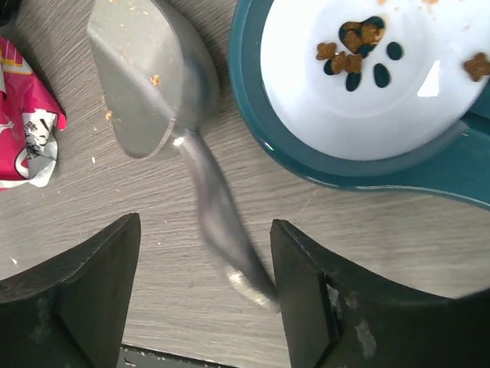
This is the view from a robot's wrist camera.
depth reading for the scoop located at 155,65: 0.222 meters
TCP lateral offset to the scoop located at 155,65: 0.031 meters to the left
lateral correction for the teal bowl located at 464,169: right
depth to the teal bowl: 0.124 meters
